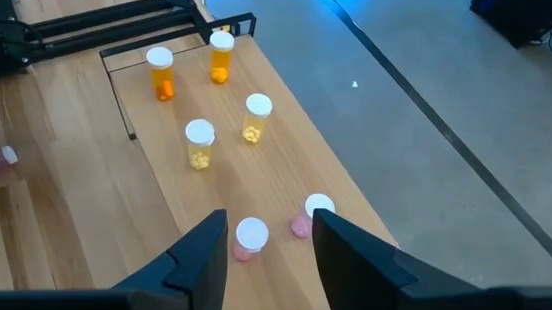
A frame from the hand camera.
1. If the pink bottle at pixel column 319, row 200 should be pushed toward the yellow bottle at pixel column 159, row 55, do the fingers go on its left or right side in the camera image?
right
2. Were the yellow bottle at pixel column 159, row 55 moved across to the gripper's other side, would it appear left of the gripper in the image?
no
3. With y growing downward, would a filter keeping objects whose y is smaller than the y of the pink bottle at pixel column 319, row 200 keep the yellow bottle at pixel column 159, row 55?
yes
4. Treated as a south-up map, would the white cap at pixel column 252, row 232 lie to the north of the yellow bottle at pixel column 159, row 55?
yes
